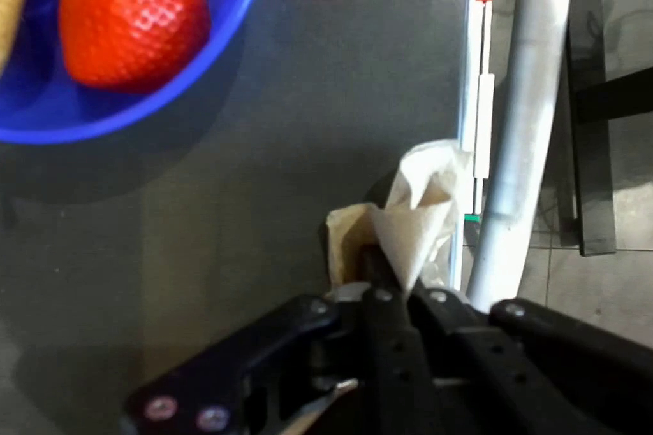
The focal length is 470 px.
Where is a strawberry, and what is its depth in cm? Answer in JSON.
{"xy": [132, 40], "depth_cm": 12.8}
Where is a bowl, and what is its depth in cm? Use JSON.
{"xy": [39, 110], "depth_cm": 14.8}
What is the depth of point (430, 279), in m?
0.14
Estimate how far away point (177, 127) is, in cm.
17.3
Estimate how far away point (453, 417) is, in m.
0.09
